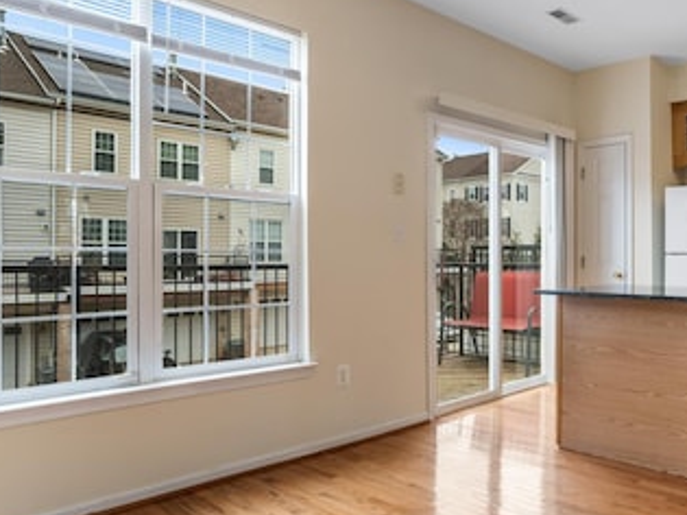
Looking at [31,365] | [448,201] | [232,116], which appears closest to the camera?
[31,365]

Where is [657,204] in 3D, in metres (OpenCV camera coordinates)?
(2.56, -0.44, 4.69)

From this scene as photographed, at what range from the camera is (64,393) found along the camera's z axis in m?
2.90

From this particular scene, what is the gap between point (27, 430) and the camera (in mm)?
2736

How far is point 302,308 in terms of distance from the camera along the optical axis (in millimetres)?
3553

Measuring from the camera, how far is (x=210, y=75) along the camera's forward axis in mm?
3334

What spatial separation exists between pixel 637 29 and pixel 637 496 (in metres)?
3.29

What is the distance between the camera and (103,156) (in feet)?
9.93

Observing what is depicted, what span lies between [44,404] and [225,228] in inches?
43.6

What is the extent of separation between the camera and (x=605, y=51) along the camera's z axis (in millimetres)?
4690

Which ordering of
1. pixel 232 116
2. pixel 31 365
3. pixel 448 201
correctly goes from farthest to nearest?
pixel 448 201
pixel 232 116
pixel 31 365

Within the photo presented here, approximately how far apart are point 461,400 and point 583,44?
2868mm

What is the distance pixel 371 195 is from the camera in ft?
12.5

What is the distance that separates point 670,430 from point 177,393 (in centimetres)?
239

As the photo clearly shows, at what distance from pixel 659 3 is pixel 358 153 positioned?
2.21m

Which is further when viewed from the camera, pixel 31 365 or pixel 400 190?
pixel 400 190

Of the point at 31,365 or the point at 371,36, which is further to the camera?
the point at 371,36

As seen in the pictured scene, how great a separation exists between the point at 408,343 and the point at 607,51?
2.85 m

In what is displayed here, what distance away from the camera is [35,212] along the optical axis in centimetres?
287

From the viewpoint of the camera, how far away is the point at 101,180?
2991 millimetres

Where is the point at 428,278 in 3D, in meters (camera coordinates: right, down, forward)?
(0.58, 0.14, 4.09)

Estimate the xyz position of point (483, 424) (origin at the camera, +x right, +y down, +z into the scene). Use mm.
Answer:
(925, 1092, 3952)

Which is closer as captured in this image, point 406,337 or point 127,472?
point 127,472
